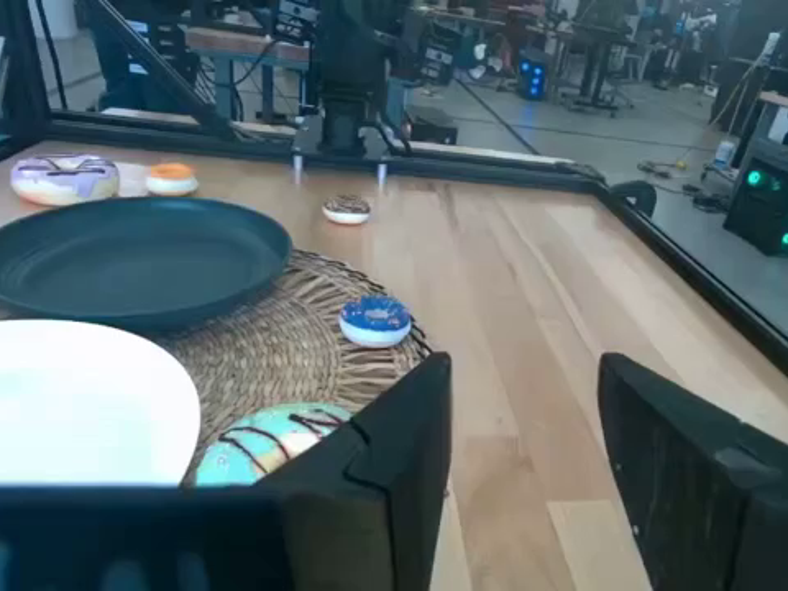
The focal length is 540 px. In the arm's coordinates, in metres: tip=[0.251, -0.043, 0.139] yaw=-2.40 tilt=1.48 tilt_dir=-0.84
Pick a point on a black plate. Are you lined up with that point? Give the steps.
Black plate: at (146, 263)
Spot straight below the gripper: below the image
Offset right in the image ≈ -0.229 m
Offset up in the image ≈ 0.276 m
Image right, in the arm's axes = (cos(yaw), sin(yaw)) = (cos(-2.40), sin(-2.40)) = (-0.737, -0.675)
Image up, in the arm's axes = (-sin(yaw), cos(yaw)) = (0.675, -0.737)
Move = offset right × image right + offset up × image up = -0.229 × (-0.737, -0.675) + 0.276 × (0.675, -0.737) = (0.355, -0.049) m
Goal = tip + move = (0.251, -0.043) + (0.355, -0.049) = (0.606, -0.092) m
Distance to move = √(0.355² + (-0.049)²) = 0.358 m
Lined up (within 0.02 m)? 0.358 ≥ 0.02, so no
